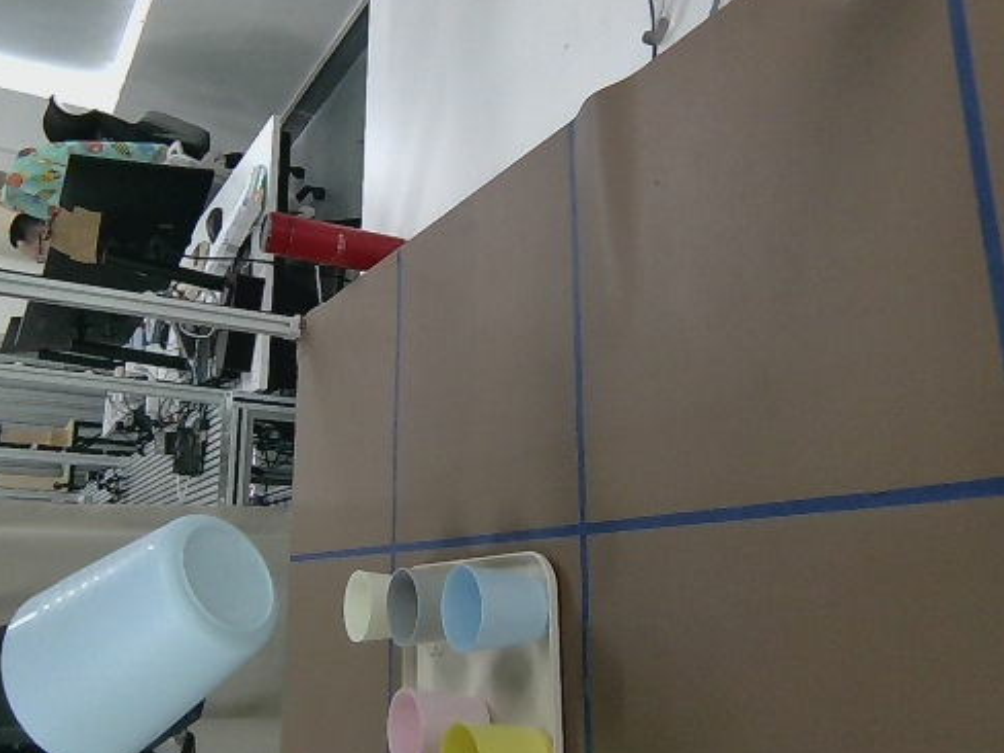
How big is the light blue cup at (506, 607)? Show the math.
Actual size ≈ 9.5 cm
Endpoints: (443, 607), (548, 607)
Size in the image = 548 - 443 = 105 px
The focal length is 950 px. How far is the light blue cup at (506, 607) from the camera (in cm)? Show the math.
Distance = focal length * actual size / size in the image = 950 * 9.5 / 105 = 86.0 cm
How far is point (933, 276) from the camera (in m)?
0.564
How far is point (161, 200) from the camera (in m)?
2.270
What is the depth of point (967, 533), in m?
0.526
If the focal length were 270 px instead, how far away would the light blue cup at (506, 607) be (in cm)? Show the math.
Distance = focal length * actual size / size in the image = 270 * 9.5 / 105 = 24.4 cm
